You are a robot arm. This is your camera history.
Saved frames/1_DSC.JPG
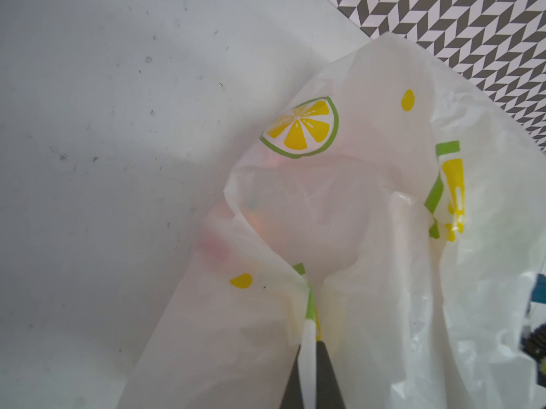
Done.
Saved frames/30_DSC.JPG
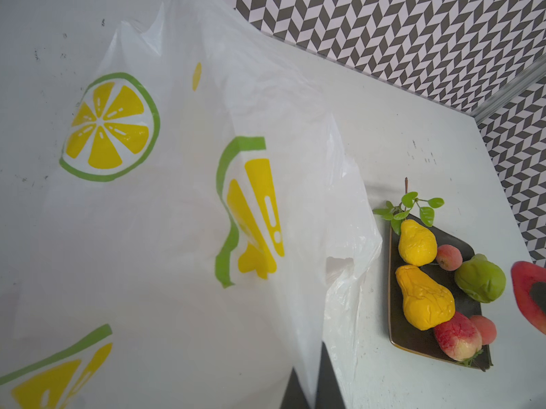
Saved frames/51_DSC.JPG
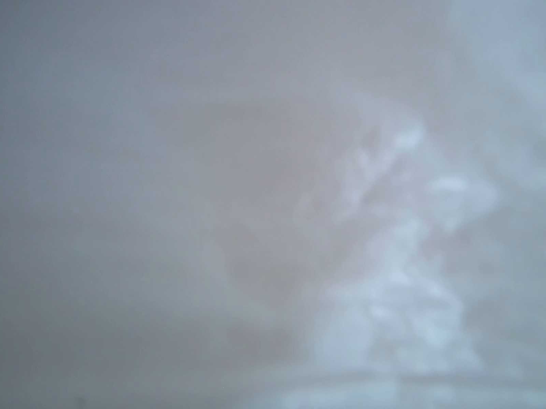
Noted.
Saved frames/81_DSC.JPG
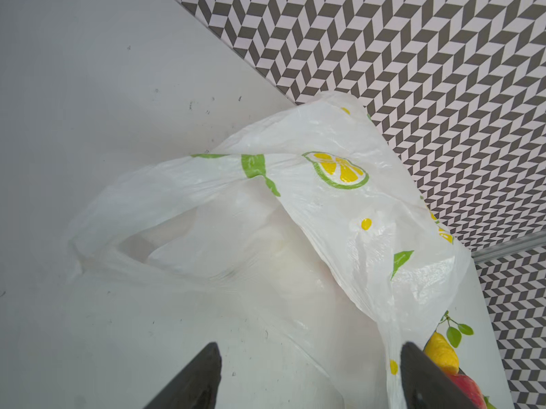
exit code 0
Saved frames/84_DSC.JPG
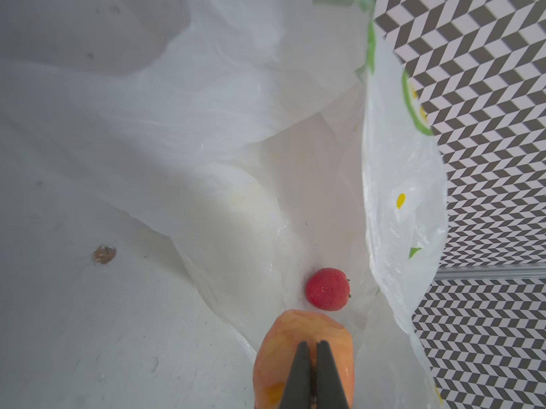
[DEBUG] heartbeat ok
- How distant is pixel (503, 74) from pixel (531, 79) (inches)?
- roughly 1.7 in
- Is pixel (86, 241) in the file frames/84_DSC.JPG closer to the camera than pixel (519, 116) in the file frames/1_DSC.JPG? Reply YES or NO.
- YES
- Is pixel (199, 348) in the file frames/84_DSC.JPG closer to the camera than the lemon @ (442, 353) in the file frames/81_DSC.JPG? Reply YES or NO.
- YES
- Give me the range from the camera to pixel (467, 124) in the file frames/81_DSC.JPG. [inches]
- roughly 17.8 in
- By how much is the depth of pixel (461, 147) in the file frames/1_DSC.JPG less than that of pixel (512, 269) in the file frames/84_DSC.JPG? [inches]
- 20.1 in
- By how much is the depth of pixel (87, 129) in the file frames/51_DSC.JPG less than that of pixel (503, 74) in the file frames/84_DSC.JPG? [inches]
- 7.0 in
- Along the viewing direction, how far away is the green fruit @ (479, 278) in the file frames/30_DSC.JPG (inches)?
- roughly 12.4 in
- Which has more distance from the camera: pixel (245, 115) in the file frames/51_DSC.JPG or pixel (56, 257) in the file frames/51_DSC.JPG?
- pixel (245, 115) in the file frames/51_DSC.JPG
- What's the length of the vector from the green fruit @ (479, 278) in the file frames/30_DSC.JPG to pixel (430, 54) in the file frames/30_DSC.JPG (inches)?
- roughly 19.1 in
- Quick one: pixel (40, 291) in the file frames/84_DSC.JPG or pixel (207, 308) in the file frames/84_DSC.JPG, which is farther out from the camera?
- pixel (207, 308) in the file frames/84_DSC.JPG
